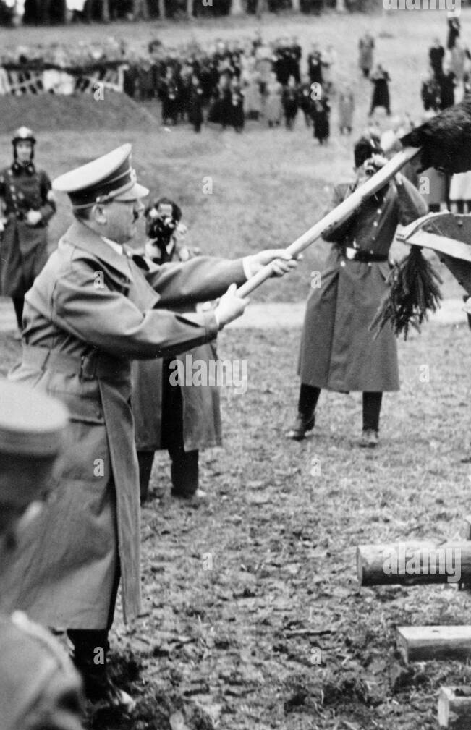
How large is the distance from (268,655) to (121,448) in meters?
1.21

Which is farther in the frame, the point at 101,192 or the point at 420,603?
the point at 420,603

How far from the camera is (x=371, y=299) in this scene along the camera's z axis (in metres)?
8.18

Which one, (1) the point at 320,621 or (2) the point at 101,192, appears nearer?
(2) the point at 101,192

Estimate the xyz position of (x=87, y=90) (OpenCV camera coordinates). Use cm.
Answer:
(-239, -442, 2020)

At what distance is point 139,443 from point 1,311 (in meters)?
8.39

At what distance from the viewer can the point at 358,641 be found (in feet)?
16.0

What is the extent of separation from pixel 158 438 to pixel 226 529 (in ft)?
2.30

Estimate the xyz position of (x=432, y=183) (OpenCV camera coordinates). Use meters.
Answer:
(2.95, -2.72, 18.83)

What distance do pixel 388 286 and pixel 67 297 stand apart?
5.28 feet

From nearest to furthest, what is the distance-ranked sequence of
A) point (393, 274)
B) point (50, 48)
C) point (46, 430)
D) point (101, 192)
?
1. point (46, 430)
2. point (101, 192)
3. point (393, 274)
4. point (50, 48)

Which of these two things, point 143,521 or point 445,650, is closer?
point 445,650

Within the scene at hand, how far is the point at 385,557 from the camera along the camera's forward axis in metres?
4.67

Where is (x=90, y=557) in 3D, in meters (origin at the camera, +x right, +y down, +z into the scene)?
(-0.47, 0.62, 4.01)

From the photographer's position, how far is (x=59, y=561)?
3.99 metres

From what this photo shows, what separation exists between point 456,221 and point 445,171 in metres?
0.26

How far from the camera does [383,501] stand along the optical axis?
6775 mm

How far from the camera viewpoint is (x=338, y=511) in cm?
667

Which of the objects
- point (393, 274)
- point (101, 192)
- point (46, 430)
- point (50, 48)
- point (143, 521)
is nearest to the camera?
point (46, 430)

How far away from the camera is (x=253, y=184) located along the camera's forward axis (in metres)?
18.9

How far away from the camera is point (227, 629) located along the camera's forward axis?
5.04 meters

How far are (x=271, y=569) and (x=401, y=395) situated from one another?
4363mm

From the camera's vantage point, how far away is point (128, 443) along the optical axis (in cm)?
411
